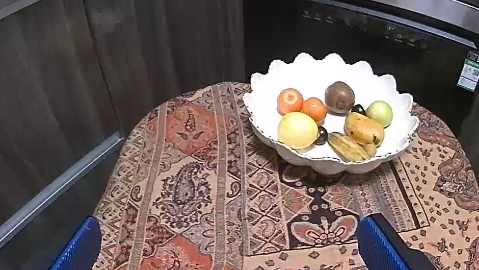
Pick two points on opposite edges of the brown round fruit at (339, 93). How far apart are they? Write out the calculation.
True span ≈ 5.9 cm
Edges: (339, 81), (339, 115)
Span in the image = 115 - 81 = 34 px
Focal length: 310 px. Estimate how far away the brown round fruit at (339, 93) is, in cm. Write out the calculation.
Distance = focal length · true span / span in the image = 310 · 5.9 / 34 = 53.8 cm
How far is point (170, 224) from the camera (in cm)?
39.3
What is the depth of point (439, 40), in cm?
51.1
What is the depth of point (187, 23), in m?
0.682
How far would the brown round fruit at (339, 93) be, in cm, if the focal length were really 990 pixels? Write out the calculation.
Distance = focal length · true span / span in the image = 990 · 5.9 / 34 = 171.8 cm
